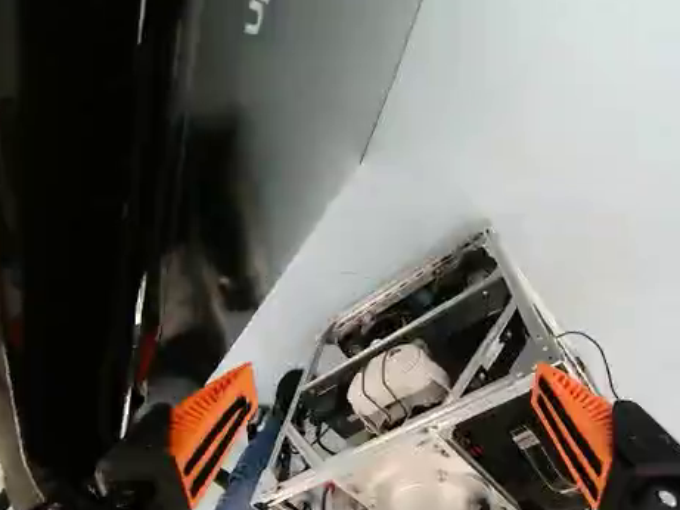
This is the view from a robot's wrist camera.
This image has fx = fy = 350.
farther from camera (the surface at (289, 485) vs the surface at (399, 319)): The surface at (399, 319).
camera-to-surface at (382, 205) distance: 883 mm.
depth at the surface at (415, 274): 881 mm.
camera depth of the surface at (474, 498): 455 mm.
distance from camera to the surface at (425, 251): 908 mm.
